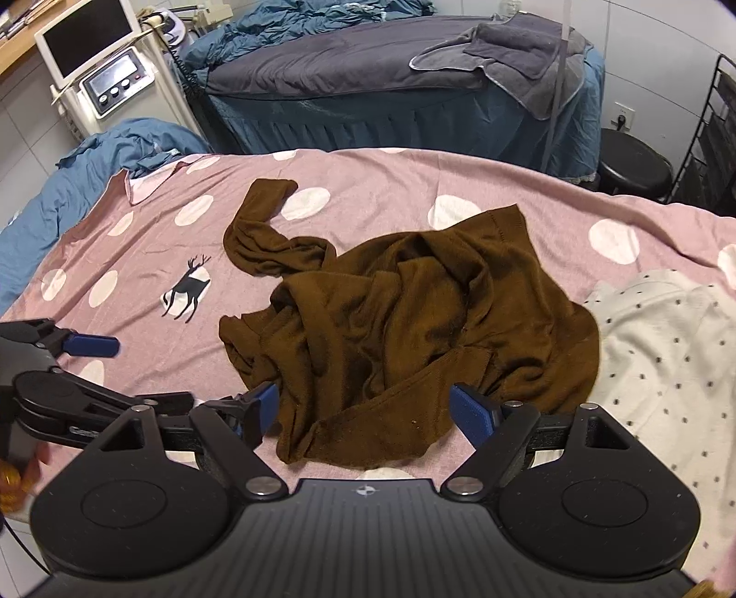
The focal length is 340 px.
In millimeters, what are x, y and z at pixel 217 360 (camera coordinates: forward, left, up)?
(334, 161, -61)

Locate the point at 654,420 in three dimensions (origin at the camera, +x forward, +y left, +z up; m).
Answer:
(0.175, -0.208, -0.086)

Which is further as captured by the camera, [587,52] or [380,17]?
[380,17]

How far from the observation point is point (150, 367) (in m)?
0.336

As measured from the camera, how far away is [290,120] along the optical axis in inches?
42.04

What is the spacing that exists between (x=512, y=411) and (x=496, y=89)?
0.735 m

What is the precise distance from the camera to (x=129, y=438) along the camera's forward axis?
68mm

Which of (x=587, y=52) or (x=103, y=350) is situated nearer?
(x=103, y=350)

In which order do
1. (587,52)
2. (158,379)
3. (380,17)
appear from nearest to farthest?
1. (158,379)
2. (587,52)
3. (380,17)

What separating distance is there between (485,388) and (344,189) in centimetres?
32.1

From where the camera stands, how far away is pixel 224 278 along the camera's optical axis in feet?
1.298

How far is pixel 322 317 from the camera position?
0.895 ft

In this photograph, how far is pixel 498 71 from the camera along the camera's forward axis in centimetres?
55.9

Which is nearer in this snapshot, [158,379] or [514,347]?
[514,347]

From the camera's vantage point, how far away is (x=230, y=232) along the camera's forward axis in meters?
0.428

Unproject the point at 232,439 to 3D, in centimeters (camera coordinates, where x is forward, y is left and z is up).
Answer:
(7.1, 3.2, -3.2)

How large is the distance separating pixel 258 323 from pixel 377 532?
0.322 metres

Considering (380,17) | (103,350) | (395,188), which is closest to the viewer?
(103,350)

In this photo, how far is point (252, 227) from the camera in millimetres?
404

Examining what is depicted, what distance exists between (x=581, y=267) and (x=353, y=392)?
10.48 inches

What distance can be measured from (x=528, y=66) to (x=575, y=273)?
0.535 meters

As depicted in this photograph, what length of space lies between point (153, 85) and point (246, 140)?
1.727ft

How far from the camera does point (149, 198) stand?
1.810 ft
